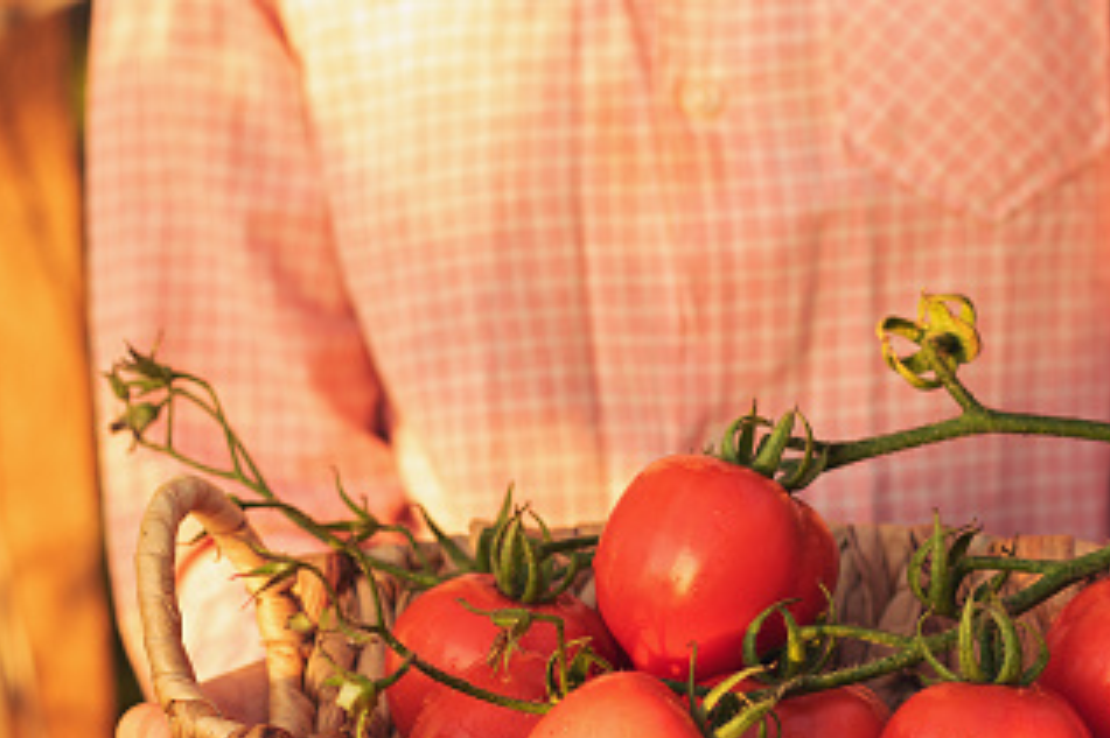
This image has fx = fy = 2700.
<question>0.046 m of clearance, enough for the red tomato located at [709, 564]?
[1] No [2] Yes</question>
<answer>[1] No</answer>
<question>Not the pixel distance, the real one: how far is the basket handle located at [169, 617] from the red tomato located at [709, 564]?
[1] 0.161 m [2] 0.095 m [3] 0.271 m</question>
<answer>[1] 0.161 m</answer>
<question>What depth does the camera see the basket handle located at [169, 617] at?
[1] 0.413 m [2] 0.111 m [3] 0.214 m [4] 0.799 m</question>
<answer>[4] 0.799 m</answer>
